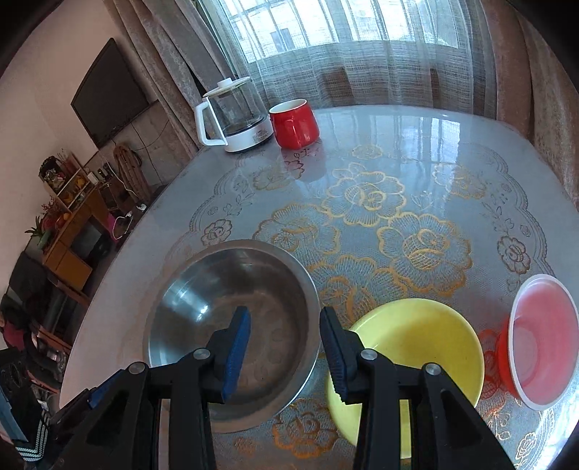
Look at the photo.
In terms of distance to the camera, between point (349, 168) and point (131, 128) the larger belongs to point (131, 128).
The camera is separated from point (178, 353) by 0.189 m.
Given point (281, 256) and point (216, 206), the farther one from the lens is point (216, 206).
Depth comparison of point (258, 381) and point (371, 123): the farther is point (371, 123).
